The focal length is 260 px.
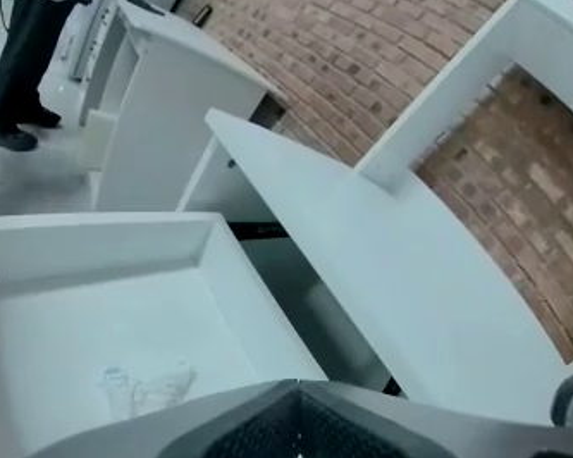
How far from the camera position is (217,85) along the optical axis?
2.640 ft

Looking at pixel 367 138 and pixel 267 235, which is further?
pixel 367 138

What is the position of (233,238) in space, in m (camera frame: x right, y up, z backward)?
(-0.067, -0.011, -0.326)

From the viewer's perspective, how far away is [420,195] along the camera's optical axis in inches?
25.90

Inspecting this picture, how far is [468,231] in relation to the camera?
0.639m

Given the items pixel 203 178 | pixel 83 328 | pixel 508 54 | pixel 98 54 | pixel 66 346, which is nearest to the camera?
pixel 66 346

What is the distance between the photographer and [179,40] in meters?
0.634

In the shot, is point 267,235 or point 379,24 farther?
point 379,24

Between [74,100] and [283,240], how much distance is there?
179.1 cm

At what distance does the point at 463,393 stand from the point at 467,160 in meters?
0.683

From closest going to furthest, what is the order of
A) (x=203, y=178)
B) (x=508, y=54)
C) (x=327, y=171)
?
(x=203, y=178), (x=327, y=171), (x=508, y=54)

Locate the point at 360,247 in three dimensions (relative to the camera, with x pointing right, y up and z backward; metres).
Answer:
(0.070, -0.017, -0.241)

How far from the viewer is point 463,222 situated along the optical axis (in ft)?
2.128

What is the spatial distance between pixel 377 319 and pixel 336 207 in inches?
5.60

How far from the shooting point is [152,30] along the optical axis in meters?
0.567

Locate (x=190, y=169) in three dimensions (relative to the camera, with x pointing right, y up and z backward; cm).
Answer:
(-37.7, 23.6, -99.6)

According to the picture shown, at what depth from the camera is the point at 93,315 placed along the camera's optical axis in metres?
0.232

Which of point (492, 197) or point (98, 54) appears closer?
point (492, 197)

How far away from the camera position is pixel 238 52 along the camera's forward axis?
3.965 ft

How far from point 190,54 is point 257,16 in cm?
73.1

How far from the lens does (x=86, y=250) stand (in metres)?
0.236

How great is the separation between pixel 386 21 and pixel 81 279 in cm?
109.7

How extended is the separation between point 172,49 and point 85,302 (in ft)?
2.334
